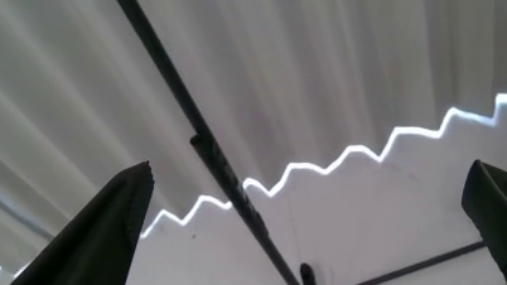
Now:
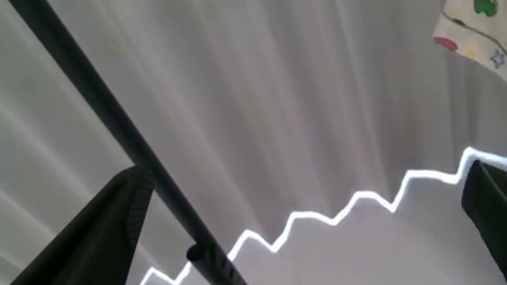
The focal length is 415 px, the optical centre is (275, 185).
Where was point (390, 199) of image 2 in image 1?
[378, 152]
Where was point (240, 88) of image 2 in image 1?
[244, 42]
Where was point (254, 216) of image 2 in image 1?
[255, 165]
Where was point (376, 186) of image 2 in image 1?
[366, 141]
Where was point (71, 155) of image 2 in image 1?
[97, 97]
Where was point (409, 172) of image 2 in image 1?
[396, 129]
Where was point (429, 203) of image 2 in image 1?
[413, 155]
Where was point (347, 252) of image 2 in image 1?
[336, 196]
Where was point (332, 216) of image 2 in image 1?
[325, 167]
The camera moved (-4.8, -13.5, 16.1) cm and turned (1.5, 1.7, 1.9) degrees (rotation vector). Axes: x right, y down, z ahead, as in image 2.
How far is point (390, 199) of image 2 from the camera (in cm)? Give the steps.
In image 1: (378, 152)
Lens distortion: small
With the camera's turn undone = (378, 152) rotated by (-1.5, -1.7, -1.9) degrees = (364, 160)
Parallax in y = 160 - 199 = -39 px
Pixels from centre = 160 - 185 = -25 px
Depth = (focal length × move down - pixels from centre × move ahead) / parallax = (415 × (-13.5) - (-25) × 16.1) / (-39) = (-5602.5 - (-402.5)) / (-39) = -5200 / (-39) = 133.3 cm
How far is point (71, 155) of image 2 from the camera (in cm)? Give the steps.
In image 1: (97, 97)
Lens distortion: small
With the camera's turn undone = (97, 97) rotated by (-1.5, -1.7, -1.9) degrees = (80, 113)
Parallax in y = 113 - 155 = -42 px
Pixels from centre = 113 - 185 = -72 px
Depth = (focal length × move down - pixels from centre × move ahead) / parallax = (415 × (-13.5) - (-72) × 16.1) / (-42) = (-5602.5 - (-1159.2)) / (-42) = -4443.3 / (-42) = 105.8 cm
